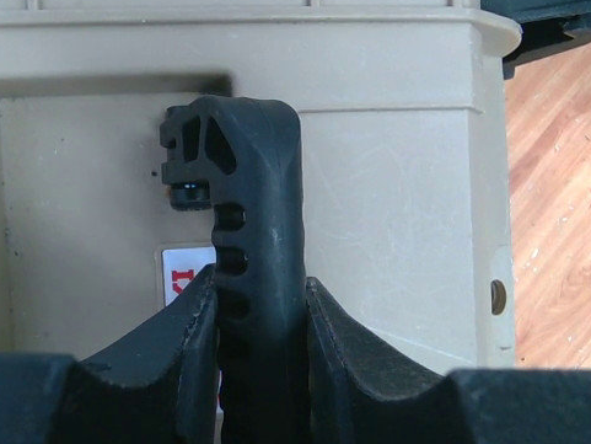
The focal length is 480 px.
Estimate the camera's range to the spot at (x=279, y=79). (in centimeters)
14.8
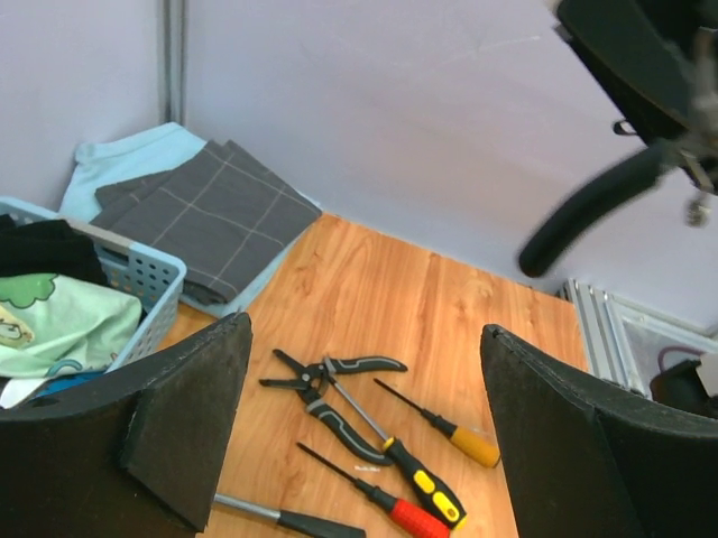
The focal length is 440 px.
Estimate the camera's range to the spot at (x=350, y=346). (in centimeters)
53.9
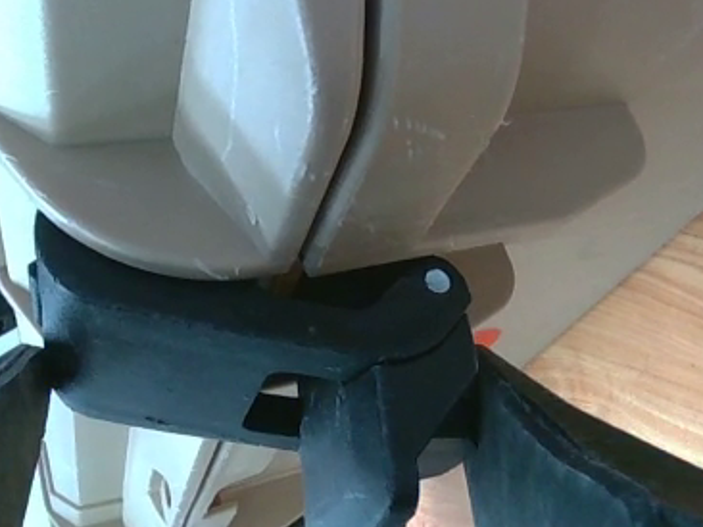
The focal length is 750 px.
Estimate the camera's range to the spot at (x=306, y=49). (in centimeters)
8.3
